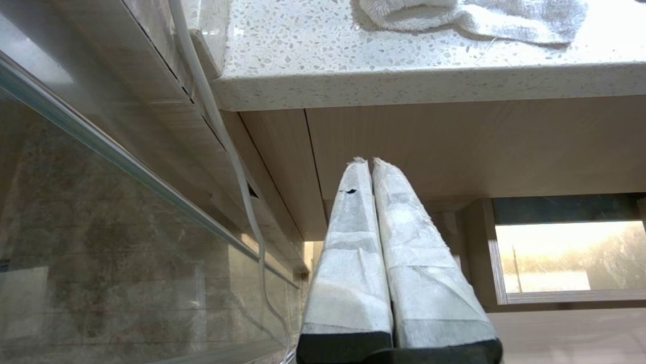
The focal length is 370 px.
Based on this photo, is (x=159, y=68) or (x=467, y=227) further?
(x=467, y=227)

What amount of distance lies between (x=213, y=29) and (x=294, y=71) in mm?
55

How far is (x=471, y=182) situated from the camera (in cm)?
51.4

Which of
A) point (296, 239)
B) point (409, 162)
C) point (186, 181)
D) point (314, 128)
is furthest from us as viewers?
point (296, 239)

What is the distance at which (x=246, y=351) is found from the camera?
0.453 m

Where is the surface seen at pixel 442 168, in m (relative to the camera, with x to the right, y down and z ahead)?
(0.150, -0.016, 0.465)

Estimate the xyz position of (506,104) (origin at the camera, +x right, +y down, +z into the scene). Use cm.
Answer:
(16.1, -6.8, 32.2)

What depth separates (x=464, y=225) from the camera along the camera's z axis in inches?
30.10

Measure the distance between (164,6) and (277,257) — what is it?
0.520 m

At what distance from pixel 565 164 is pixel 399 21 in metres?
0.338

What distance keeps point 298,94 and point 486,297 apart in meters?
0.583

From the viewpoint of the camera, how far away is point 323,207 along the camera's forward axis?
61.6 centimetres

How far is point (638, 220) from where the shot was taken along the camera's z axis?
2.586ft

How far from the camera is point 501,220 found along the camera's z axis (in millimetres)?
816

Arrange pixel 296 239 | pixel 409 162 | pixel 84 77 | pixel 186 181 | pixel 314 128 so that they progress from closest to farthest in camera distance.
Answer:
pixel 84 77 < pixel 186 181 < pixel 314 128 < pixel 409 162 < pixel 296 239

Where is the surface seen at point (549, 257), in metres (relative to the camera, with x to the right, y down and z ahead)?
(0.490, 0.163, 0.777)

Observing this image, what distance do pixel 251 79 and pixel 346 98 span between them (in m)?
0.067

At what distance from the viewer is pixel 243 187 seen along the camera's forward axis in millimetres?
305

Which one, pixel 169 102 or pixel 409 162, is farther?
pixel 409 162

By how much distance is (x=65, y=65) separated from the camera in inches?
6.81

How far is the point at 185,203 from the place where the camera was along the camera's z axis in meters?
0.303

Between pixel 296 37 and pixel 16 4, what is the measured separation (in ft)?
0.493
